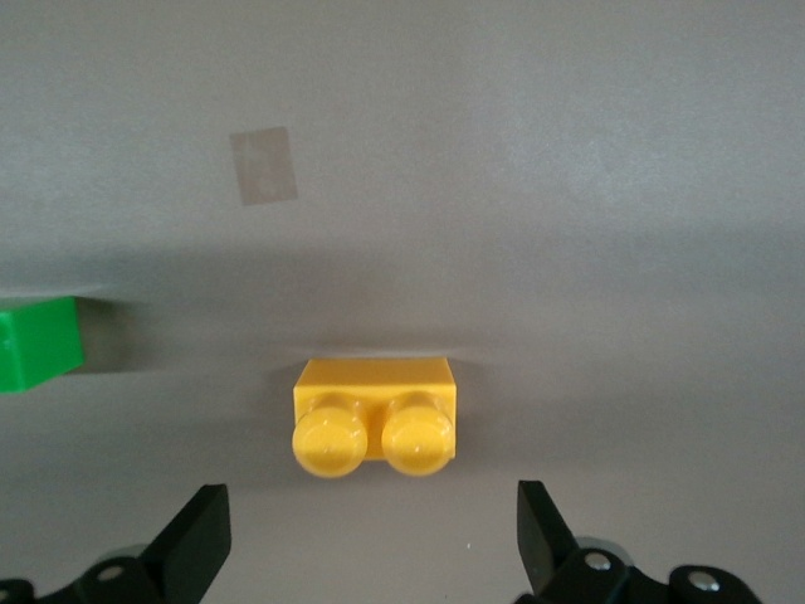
(1) Is the block at 372,409 on the gripper's line, within 0.05 m?
[1] No
[2] Yes
Solution: [2] Yes
(2) is the gripper right of the green brick at 40,340
[1] Yes
[2] No
Solution: [1] Yes
(3) How much distance separates the camera from the block at 372,409?
[1] 0.47 m
[2] 0.12 m
[3] 0.30 m
[4] 0.19 m
Solution: [4] 0.19 m
(4) how far in front of the tool tip is the green brick at 40,340, along the approach
No need to be exact.
Solution: 0.03 m
